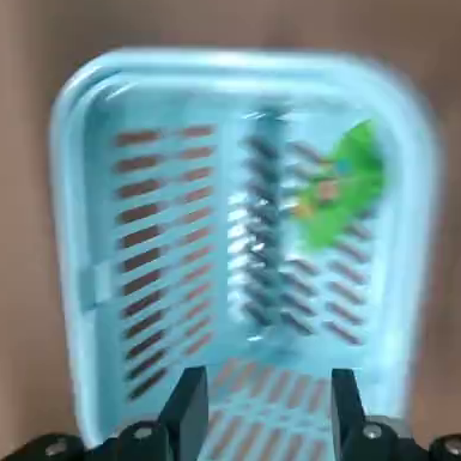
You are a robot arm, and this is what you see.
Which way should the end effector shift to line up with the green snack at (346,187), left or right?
Going by the photo, right.
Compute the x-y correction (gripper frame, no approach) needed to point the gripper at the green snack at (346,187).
It's 50 mm right and 59 mm up.
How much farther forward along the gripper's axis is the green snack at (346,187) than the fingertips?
243 mm more.
